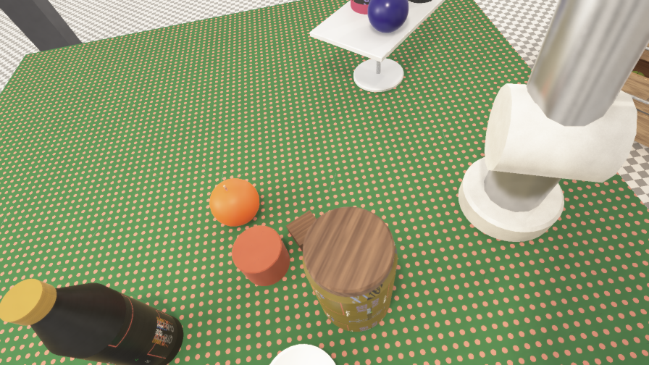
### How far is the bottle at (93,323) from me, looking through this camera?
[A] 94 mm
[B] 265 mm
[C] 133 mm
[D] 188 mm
B

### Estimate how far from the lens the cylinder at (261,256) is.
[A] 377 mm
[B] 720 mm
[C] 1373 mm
A

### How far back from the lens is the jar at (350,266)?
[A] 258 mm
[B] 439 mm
A

